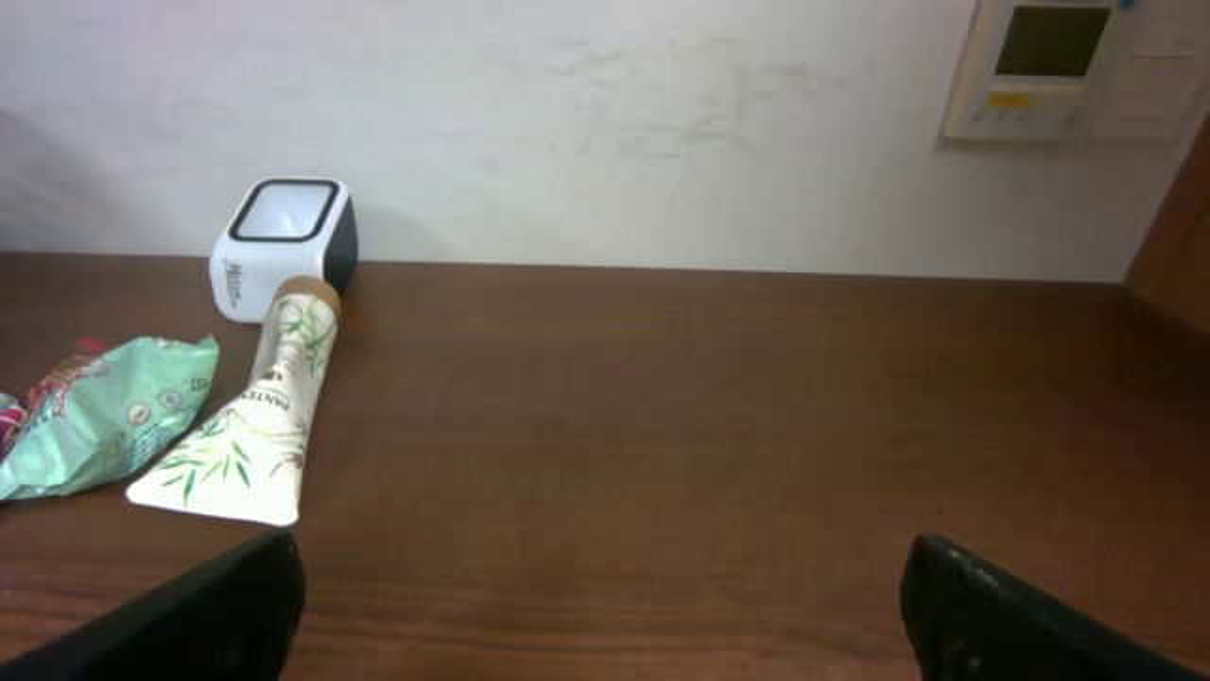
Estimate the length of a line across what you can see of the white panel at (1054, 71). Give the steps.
True span ≈ 13.4 cm
Edge pixels: (957, 71), (1110, 71)
Span in pixels = 1110 − 957 = 153 px
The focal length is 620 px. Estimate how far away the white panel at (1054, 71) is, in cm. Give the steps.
Depth = focal length × true span / span in pixels = 620 × 13.4 / 153 = 54.3 cm
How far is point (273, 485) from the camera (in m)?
0.320
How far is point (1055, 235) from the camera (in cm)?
61.6
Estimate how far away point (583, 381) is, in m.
0.448
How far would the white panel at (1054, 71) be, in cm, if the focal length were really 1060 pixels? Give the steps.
Depth = focal length × true span / span in pixels = 1060 × 13.4 / 153 = 92.8 cm
